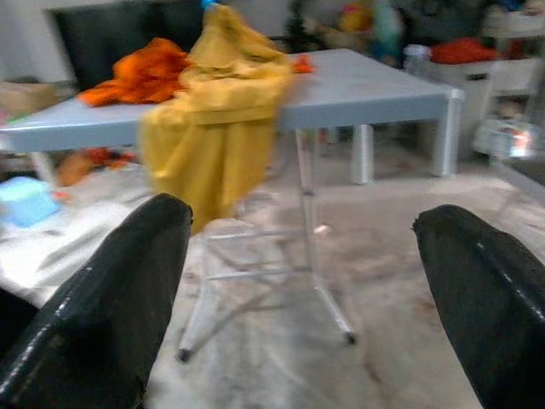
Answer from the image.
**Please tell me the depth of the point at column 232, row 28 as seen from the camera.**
64.8 centimetres

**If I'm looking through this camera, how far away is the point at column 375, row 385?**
85.0 centimetres

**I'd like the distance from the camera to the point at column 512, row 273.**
6.5 centimetres

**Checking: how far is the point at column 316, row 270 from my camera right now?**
104.2 centimetres

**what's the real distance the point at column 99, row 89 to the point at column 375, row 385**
91.5 centimetres

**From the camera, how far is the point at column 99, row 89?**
67.6 centimetres

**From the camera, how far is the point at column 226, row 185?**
53.2 centimetres

